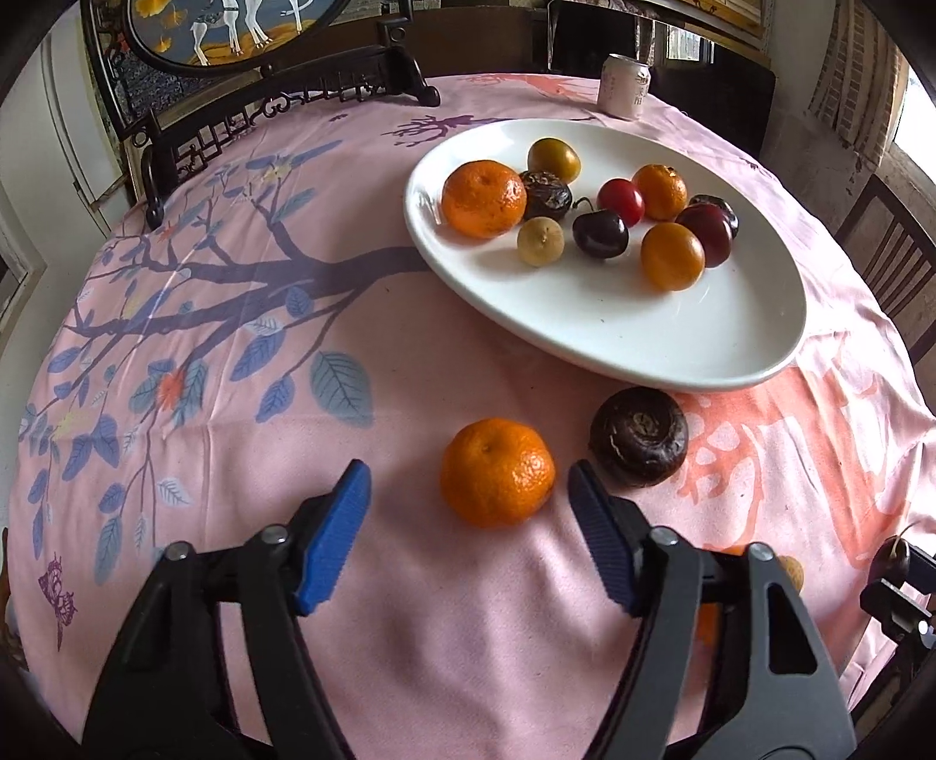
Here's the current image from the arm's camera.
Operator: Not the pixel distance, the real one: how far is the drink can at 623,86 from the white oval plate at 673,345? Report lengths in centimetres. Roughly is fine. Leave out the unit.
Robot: 39
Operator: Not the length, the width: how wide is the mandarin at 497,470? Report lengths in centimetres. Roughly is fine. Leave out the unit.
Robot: 4
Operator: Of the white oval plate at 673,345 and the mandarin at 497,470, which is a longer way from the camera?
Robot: white oval plate
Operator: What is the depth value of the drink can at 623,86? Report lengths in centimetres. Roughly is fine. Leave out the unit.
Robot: 31
